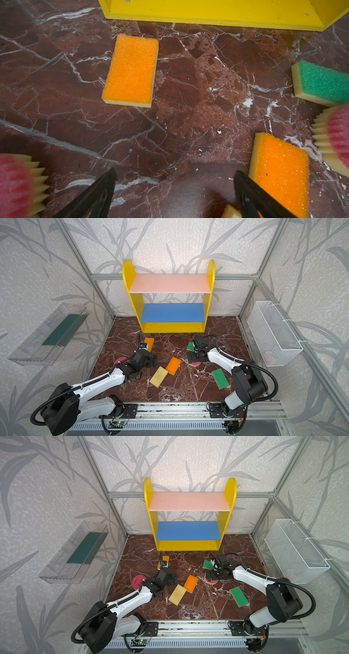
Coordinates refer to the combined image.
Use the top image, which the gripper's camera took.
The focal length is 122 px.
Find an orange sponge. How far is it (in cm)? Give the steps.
Location: (131, 69)
Edges: (109, 68), (155, 73)
Apparent size = sqrt((155 - 109)^2 + (73 - 68)^2) = 46 px
True size ≈ 6.9 cm
Depth = focal length * true size / apparent size = 122 * 6.9 / 46 = 18.3 cm
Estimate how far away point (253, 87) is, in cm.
23.0
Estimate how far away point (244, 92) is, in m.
0.225
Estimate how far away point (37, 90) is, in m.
0.187
